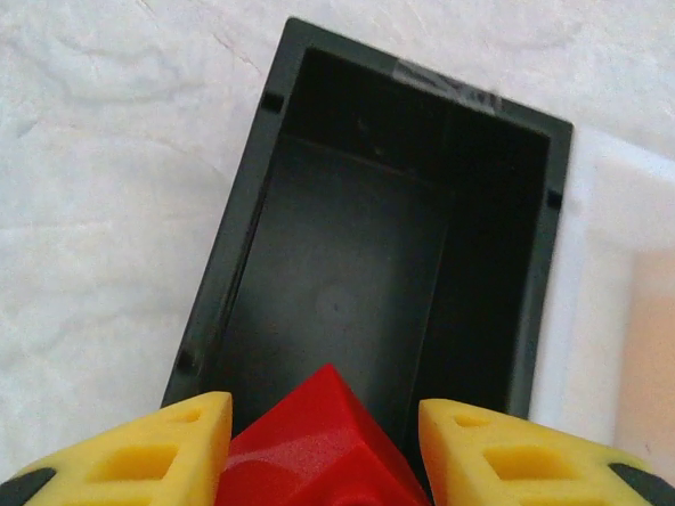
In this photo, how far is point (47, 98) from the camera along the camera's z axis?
0.208 meters

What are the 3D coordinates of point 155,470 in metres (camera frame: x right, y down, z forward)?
(-0.029, 0.035, 0.070)

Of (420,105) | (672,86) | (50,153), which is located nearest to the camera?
(420,105)

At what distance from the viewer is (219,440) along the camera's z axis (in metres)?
0.075

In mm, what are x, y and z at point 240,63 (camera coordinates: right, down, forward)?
(-51, -100, 233)

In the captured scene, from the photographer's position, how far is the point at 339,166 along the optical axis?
0.769ft

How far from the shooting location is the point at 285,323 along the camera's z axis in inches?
8.55

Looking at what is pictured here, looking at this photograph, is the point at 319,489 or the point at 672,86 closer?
the point at 319,489

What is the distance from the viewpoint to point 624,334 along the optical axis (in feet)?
0.858

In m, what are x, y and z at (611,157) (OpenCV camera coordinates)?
(0.111, -0.038, 0.182)

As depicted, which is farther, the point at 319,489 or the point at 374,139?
the point at 374,139

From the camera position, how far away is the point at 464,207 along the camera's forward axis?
23.1 centimetres

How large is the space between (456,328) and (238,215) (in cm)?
11.4

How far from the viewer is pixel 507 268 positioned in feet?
0.587

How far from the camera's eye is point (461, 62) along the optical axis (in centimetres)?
26.4

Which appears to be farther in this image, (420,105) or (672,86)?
(672,86)

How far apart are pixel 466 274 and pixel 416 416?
7.3 cm

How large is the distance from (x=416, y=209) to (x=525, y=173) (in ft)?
0.221

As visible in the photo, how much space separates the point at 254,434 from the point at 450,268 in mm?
156

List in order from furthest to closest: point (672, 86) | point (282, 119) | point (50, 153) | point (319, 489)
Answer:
point (672, 86) → point (50, 153) → point (282, 119) → point (319, 489)

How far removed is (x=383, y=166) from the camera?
0.240 meters

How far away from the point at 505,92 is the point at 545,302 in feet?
0.509
